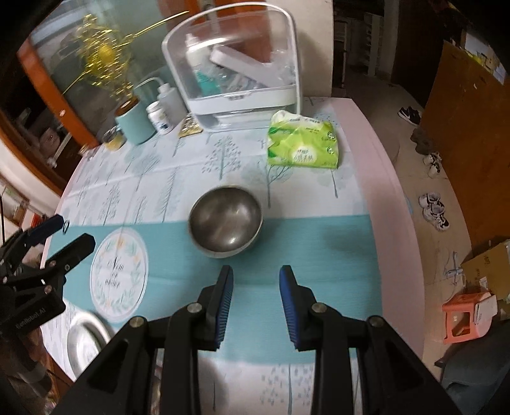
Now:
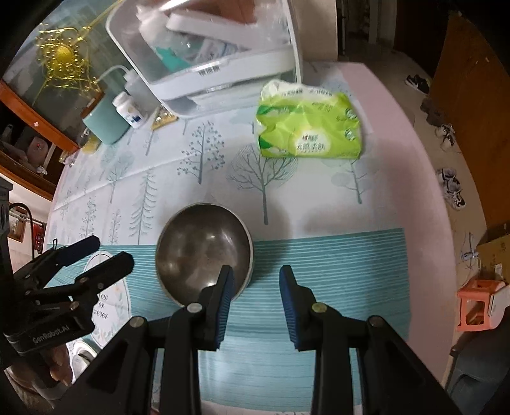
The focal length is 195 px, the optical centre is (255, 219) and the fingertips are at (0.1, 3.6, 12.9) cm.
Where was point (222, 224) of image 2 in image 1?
[243, 203]
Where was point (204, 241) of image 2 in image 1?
[225, 213]
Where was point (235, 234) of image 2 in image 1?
[249, 208]
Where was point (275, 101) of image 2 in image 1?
[281, 124]
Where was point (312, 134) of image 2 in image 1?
[304, 149]
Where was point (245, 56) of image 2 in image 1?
[263, 91]
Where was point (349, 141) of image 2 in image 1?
[329, 154]
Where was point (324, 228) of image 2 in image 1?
[310, 212]
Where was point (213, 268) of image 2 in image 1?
[232, 232]
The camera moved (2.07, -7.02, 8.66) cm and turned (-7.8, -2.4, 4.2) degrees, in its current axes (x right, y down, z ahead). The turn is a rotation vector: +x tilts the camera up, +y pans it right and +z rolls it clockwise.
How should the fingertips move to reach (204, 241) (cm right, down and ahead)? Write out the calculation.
Match in image 1: (225, 213)
Lens distortion: small
Corrected for the turn = (225, 213) rotated by (7.8, 2.4, -4.2) degrees = (232, 188)
Disparity in y = 188 - 241 = -53 px
Pixels from centre = 188 - 219 = -31 px
Depth = (focal length * move down - pixels from centre * move ahead) / disparity = (195 * (-7.02) - (-31) * 8.66) / (-53) = (-1368.9 - (-268.46)) / (-53) = -1100.44 / (-53) = 20.8 cm
Right of the camera: about -5.7 cm
Down from the camera: about 2.4 cm
Offset = (right, down, depth) - fingertips = (-5.7, 2.4, 20.8) - (0.1, 3.6, 12.9) = (-5.8, -1.2, 7.9) cm
Is that point where the fingertips would close? no
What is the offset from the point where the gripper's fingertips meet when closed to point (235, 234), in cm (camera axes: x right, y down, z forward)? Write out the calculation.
Match in image 1: (249, 208)
Lens distortion: small
Corrected for the turn = (249, 208) rotated by (7.8, 2.4, -4.2) degrees = (255, 181)
Disparity in y = 181 - 234 = -53 px
Pixels from centre = 181 - 219 = -38 px
Depth = (focal length * move down - pixels from centre * move ahead) / disparity = (195 * (-7.02) - (-38) * 8.66) / (-53) = (-1368.9 - (-329.08)) / (-53) = -1039.82 / (-53) = 19.6 cm
Right of the camera = (x - centre x) * depth / focal length = (235 - 255) * 19.6 / 195 = -2.0 cm
Down from the camera = (y - centre y) * depth / focal length = (234 - 219) * 19.6 / 195 = 1.5 cm
Offset = (right, down, depth) - fingertips = (-2.0, 1.5, 19.6) - (0.1, 3.6, 12.9) = (-2.1, -2.1, 6.7) cm
Is that point where the fingertips would close? no
